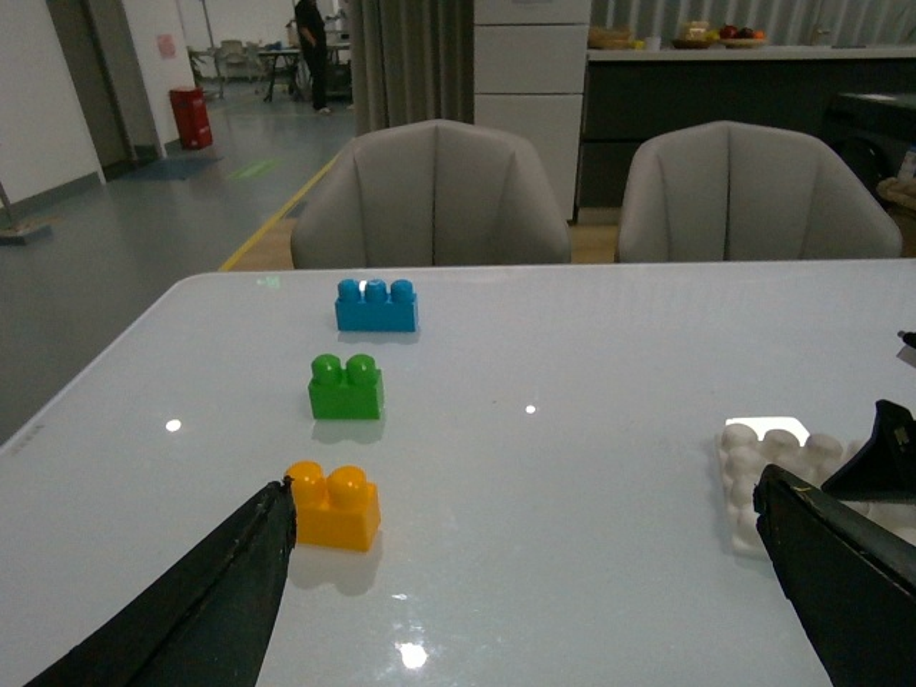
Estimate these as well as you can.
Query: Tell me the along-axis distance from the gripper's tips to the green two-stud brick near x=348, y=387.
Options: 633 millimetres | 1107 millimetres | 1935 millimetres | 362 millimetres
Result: 362 millimetres
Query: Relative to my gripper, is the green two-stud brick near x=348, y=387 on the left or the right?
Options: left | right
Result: left
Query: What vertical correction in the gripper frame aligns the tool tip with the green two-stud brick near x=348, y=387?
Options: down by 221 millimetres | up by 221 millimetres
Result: down by 221 millimetres
